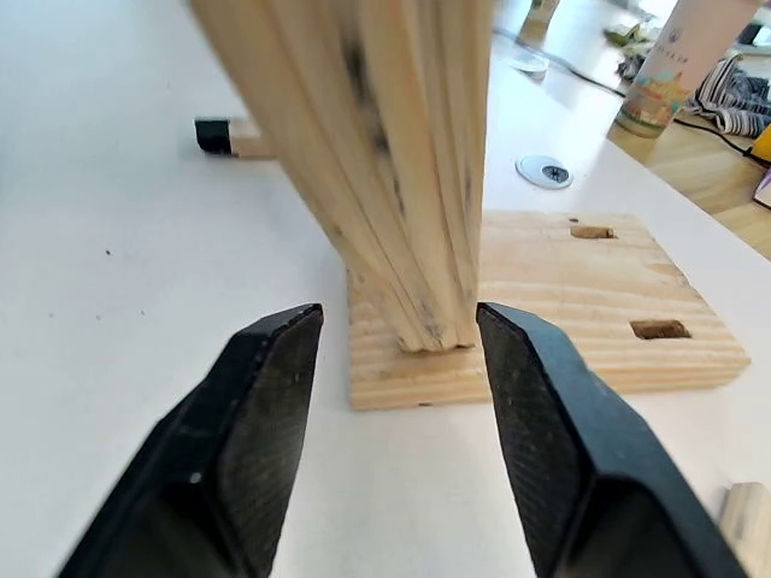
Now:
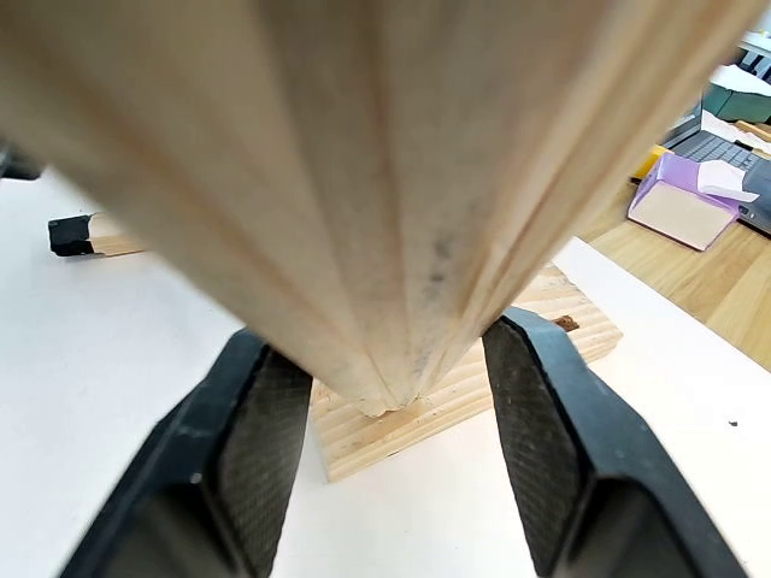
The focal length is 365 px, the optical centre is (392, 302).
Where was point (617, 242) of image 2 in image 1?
[742, 220]
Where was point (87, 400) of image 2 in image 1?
[218, 267]
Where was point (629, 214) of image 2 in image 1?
[756, 196]
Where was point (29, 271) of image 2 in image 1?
[174, 163]
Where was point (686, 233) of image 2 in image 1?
out of view
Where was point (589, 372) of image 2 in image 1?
on the gripper
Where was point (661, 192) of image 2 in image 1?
out of view
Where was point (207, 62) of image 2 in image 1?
out of view
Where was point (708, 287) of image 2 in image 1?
out of view
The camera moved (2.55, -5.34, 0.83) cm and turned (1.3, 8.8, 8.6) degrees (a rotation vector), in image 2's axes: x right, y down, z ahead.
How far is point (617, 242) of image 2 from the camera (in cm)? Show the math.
Same point in image 1: (742, 220)
Lens distortion: small
With the camera's turn undone = (742, 220) rotated by (-1.3, -8.8, -8.6) degrees = (633, 196)
Shift in y = 196 - 242 = -46 px
Pixels from centre = 196 - 302 = -106 px
Depth = (focal length * move down - pixels from centre * move ahead) / shift = (365 * (-5.34) - (-106) * 0.83) / (-46) = (-1949.1 - (-87.98)) / (-46) = -1861.12 / (-46) = 40.5 cm
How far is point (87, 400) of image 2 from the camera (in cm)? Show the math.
Same point in image 1: (218, 267)
Lens distortion: small
With the camera's turn undone = (218, 267) rotated by (-1.3, -8.8, -8.6) degrees = (140, 306)
Shift in y = 306 - 400 = -94 px
Pixels from centre = 306 - 302 = 4 px
Depth = (focal length * move down - pixels from centre * move ahead) / shift = (365 * (-5.34) - 4 * 0.83) / (-94) = (-1949.1 - 3.32) / (-94) = -1952.42 / (-94) = 20.8 cm
